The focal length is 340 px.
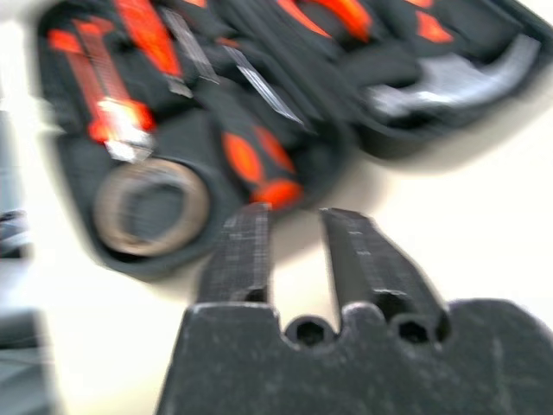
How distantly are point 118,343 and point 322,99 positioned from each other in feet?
0.52

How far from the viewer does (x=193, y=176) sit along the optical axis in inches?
6.76

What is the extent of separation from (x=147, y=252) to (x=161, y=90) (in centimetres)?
10.5

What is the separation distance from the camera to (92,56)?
23.2 centimetres

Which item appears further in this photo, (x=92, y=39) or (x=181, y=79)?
(x=92, y=39)

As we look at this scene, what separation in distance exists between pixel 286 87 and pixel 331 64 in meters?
0.03

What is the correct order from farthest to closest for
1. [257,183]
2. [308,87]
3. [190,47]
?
[190,47], [308,87], [257,183]

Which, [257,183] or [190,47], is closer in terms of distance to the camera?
[257,183]

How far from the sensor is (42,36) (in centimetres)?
24.3

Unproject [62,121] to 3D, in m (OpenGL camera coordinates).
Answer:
(-0.118, 0.048, -0.191)

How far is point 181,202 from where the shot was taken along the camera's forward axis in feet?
0.56

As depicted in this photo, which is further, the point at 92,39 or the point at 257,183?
the point at 92,39

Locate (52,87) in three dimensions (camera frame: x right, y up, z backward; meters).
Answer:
(-0.137, 0.073, -0.210)

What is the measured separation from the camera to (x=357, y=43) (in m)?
0.22

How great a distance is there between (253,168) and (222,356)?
12.9 centimetres

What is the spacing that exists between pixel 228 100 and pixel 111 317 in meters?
0.13

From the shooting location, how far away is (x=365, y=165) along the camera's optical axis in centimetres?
19.3

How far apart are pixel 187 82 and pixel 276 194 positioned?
9.9 centimetres

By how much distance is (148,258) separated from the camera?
0.15 metres

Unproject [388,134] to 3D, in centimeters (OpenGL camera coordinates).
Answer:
(5.8, 3.6, -17.4)

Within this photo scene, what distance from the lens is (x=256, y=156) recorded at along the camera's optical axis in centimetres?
17.6

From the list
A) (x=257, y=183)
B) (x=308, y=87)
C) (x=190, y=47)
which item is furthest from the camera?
(x=190, y=47)

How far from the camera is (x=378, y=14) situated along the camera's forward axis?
22.2 cm
